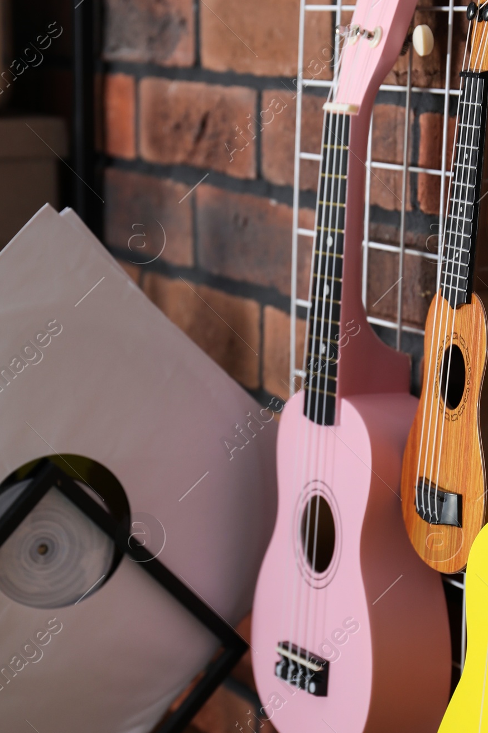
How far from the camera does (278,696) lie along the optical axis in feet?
3.66

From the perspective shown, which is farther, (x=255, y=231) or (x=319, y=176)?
(x=255, y=231)

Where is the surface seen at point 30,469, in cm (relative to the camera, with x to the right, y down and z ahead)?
(-17, 8, 105)

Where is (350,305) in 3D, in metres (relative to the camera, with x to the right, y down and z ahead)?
(0.09, -0.05, 1.04)

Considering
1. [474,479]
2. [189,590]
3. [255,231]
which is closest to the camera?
[474,479]

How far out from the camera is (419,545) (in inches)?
38.7

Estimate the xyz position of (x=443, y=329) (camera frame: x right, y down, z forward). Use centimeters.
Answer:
(15, -3, 95)

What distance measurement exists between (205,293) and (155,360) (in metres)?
0.37

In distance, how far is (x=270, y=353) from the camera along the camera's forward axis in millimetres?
1324

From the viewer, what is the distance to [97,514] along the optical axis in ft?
3.40

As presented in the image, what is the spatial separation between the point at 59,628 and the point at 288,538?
0.67 feet

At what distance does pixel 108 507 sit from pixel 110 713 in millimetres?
173

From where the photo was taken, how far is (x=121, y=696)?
109 cm

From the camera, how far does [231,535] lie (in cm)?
114

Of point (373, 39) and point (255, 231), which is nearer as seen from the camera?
point (373, 39)

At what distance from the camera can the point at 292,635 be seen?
1.10 metres

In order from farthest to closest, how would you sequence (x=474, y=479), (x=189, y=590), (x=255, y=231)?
(x=255, y=231)
(x=189, y=590)
(x=474, y=479)

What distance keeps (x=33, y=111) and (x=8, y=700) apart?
0.88 metres

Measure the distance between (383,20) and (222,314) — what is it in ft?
1.54

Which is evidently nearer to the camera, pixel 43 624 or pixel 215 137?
pixel 43 624

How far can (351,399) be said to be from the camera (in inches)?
40.9

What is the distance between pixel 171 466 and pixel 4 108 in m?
0.68

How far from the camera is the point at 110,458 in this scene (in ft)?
3.44
